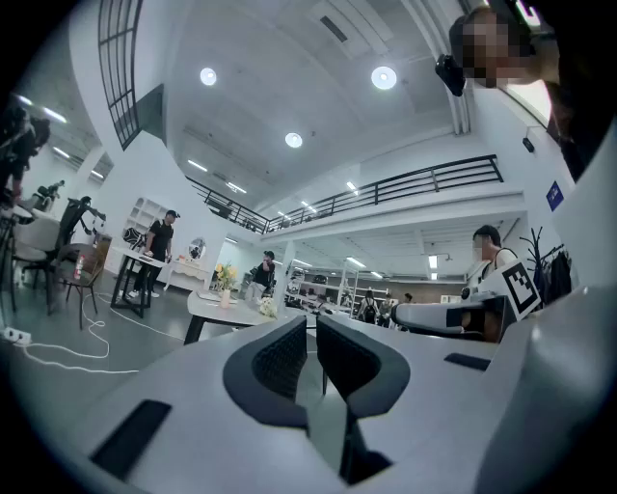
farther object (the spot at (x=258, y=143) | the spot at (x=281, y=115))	spot at (x=258, y=143)
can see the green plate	False
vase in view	True
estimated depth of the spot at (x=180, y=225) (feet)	9.6
